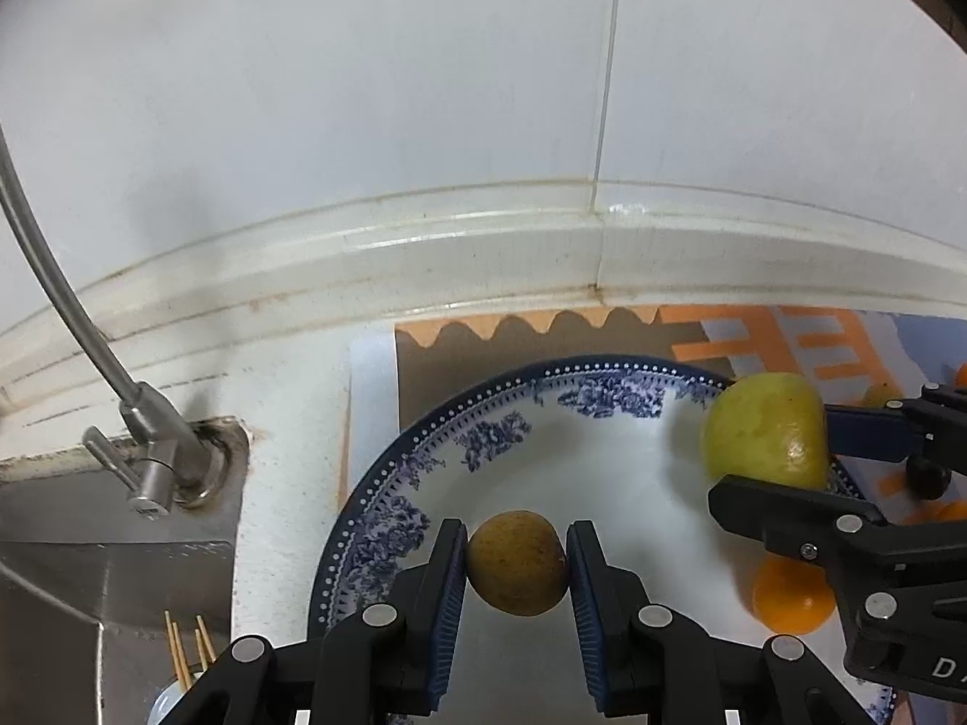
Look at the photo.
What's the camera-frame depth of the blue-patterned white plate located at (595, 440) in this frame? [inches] 6.8 inches
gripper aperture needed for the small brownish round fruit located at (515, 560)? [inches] 1.0 inches
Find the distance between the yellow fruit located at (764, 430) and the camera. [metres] 0.123 metres
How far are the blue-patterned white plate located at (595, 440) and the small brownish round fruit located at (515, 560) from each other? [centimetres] 8.0 centimetres
